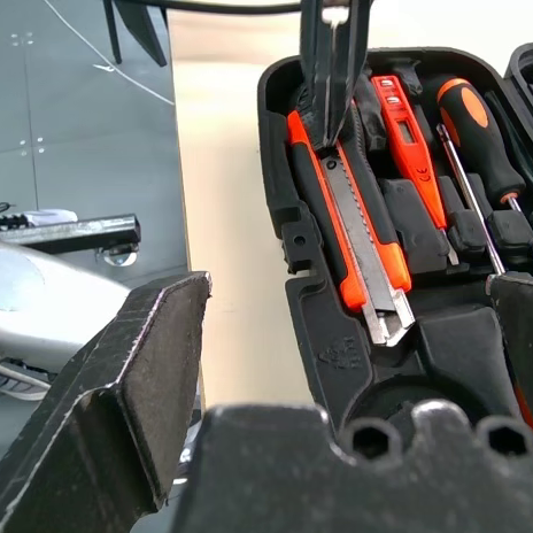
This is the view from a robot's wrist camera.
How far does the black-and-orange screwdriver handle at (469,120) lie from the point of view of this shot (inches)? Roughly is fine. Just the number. 10
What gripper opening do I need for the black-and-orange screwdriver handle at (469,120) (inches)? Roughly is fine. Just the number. 1
